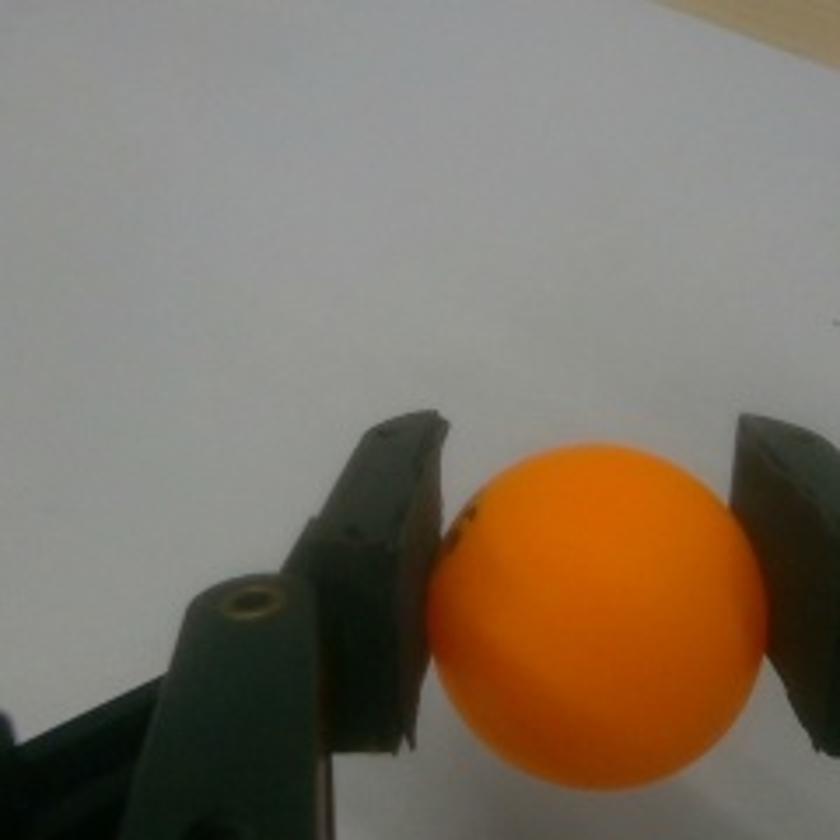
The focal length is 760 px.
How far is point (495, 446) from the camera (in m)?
0.183
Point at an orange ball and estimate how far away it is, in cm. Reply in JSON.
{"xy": [596, 586], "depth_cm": 7.5}
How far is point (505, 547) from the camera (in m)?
0.079
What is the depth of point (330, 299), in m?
0.210
